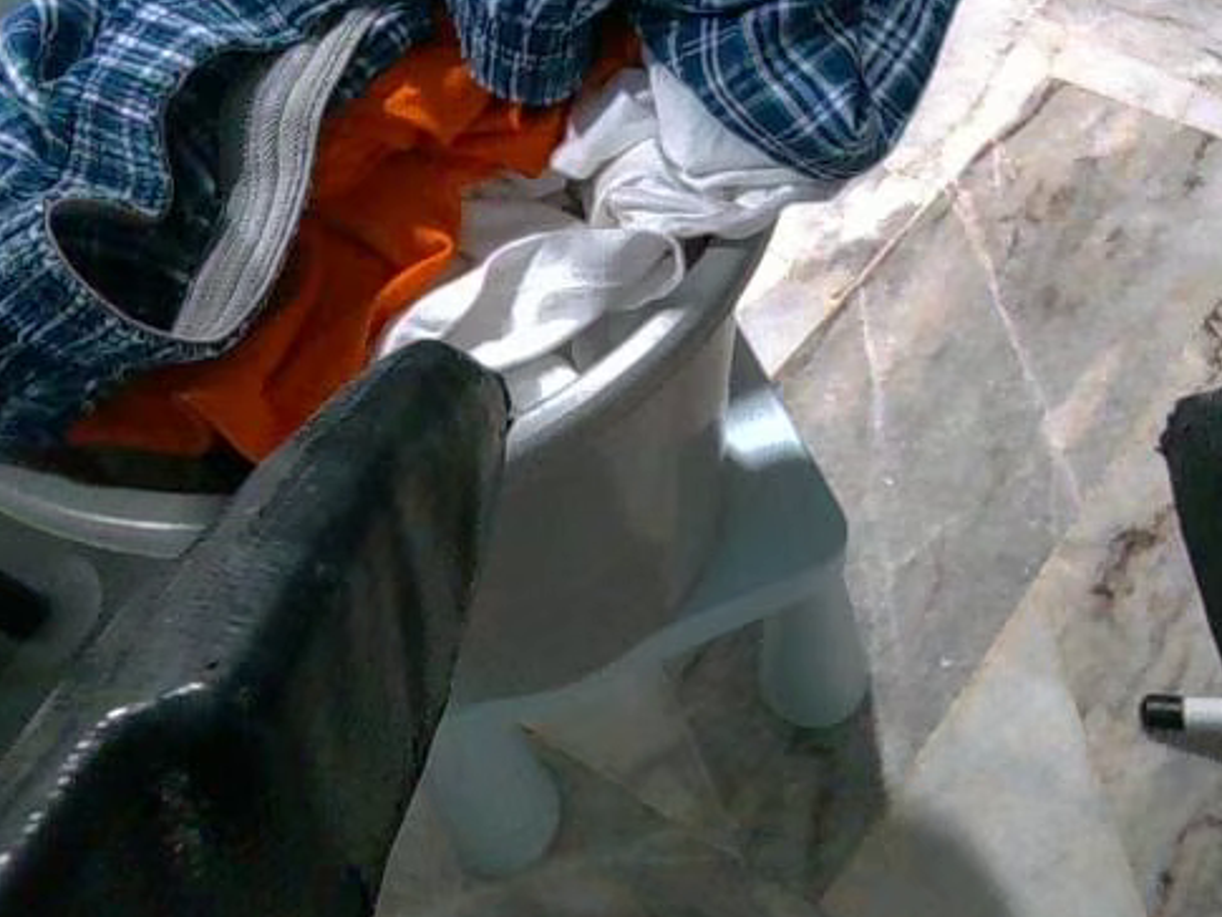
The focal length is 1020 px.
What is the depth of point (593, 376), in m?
0.318
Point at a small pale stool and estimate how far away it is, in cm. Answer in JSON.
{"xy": [774, 575], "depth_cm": 62.3}
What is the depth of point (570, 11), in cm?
30.1
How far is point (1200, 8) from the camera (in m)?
1.290
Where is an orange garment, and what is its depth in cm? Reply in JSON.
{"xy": [427, 129], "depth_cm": 32.6}
